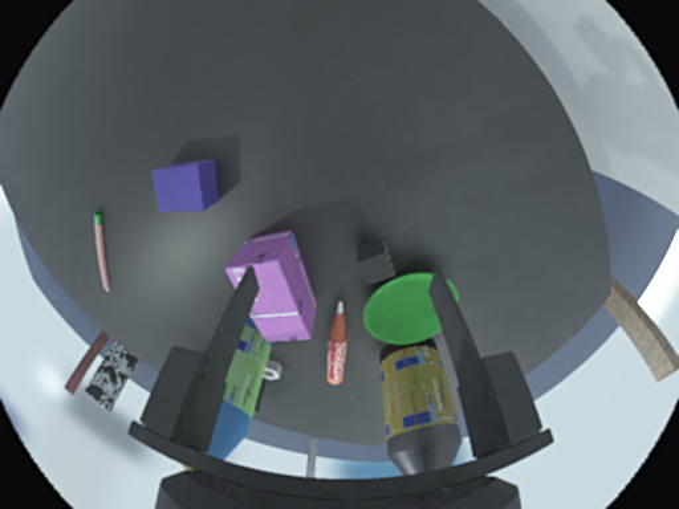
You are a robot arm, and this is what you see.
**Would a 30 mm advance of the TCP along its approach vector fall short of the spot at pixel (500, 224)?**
yes

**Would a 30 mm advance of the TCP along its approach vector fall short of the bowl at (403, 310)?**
yes

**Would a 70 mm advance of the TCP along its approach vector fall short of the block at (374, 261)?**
no

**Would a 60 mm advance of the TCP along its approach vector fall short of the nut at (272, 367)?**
no

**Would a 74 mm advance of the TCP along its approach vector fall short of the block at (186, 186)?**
no

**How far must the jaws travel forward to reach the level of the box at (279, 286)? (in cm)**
1.7 cm

